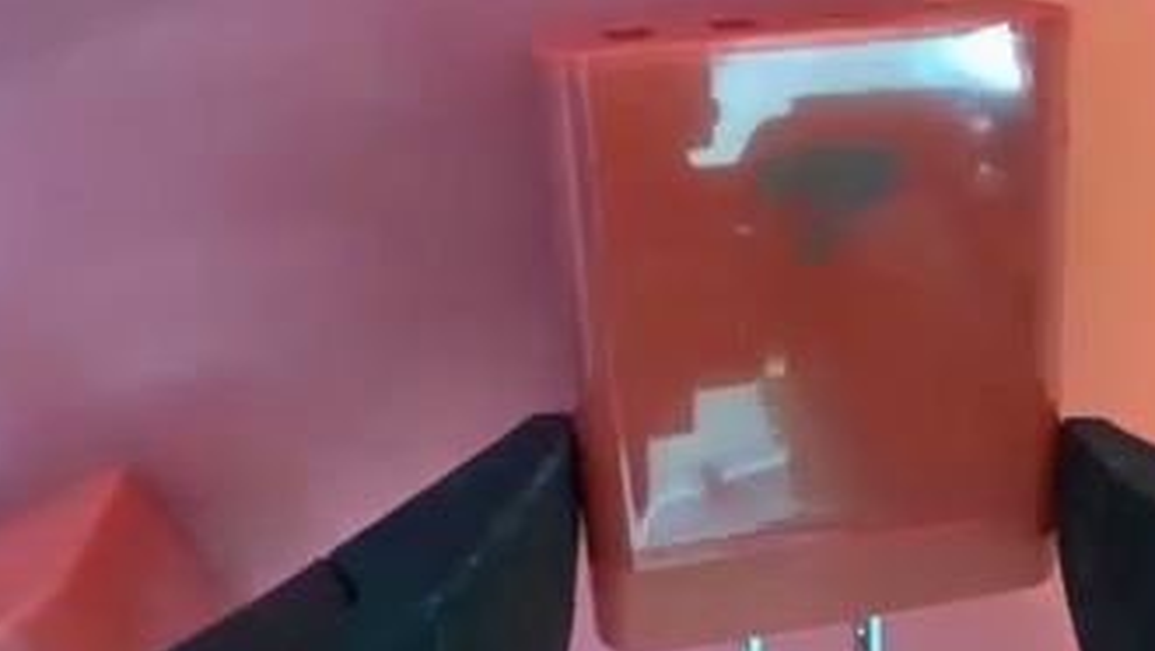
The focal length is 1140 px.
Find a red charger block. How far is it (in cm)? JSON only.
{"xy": [806, 159], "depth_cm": 9.3}
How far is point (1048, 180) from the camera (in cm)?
9.8
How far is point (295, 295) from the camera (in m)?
0.12
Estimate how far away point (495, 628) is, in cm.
7.7
